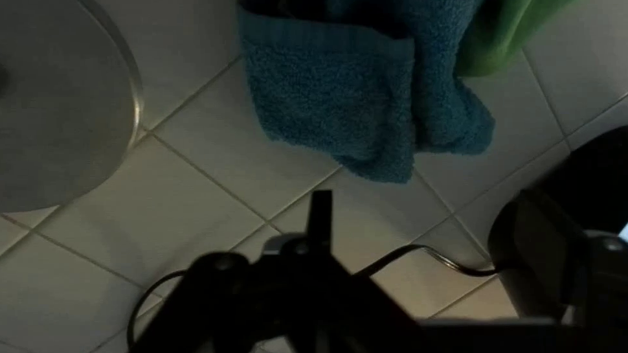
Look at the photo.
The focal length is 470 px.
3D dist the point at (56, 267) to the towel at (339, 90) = 25 cm.
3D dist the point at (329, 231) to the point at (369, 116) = 15 cm.
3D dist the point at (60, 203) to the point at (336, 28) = 20 cm.
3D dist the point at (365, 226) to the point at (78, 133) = 22 cm.
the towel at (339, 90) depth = 26 cm.
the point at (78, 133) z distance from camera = 27 cm.
